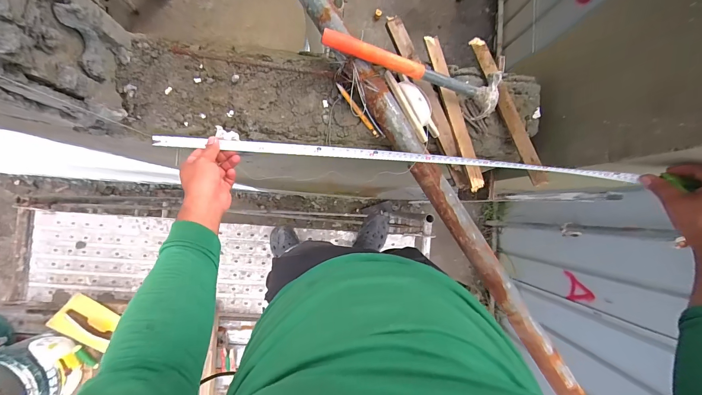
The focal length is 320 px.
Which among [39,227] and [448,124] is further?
[39,227]

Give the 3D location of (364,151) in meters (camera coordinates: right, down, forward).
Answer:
(0.023, -0.081, 0.574)

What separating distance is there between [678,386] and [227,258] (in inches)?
55.97

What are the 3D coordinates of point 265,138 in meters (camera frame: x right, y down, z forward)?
(-0.168, -0.116, 0.630)

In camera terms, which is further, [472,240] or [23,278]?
[23,278]

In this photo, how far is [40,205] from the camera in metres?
1.459

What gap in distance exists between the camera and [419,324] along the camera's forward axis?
11.77 inches

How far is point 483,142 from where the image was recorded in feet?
2.138

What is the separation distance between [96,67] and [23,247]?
54.53 inches

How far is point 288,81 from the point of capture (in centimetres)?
62.3

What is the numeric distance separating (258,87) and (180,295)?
388mm

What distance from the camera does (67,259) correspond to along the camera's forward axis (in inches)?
54.52

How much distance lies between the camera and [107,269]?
1382 millimetres

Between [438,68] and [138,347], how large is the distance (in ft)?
2.122

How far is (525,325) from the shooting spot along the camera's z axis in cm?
60.7

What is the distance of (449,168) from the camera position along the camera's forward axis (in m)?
0.638

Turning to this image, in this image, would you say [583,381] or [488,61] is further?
[583,381]

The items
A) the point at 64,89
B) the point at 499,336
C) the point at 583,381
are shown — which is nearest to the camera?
the point at 499,336

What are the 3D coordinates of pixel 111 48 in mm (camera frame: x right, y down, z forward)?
(-406, -254, 547)

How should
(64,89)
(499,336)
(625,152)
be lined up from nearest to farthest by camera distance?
(499,336) < (64,89) < (625,152)

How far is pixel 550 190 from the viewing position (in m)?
1.079

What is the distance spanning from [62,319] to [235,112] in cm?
119.0

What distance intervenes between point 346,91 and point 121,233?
1.306 metres
